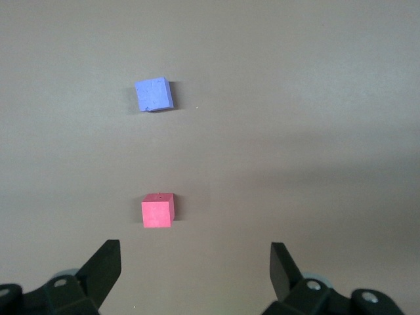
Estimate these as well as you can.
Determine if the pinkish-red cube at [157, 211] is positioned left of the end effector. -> Yes
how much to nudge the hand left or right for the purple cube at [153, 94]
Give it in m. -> left: 0.106
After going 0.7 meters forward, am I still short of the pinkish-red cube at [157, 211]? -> No
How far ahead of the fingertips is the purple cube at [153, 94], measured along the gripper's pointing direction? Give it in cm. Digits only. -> 35.8
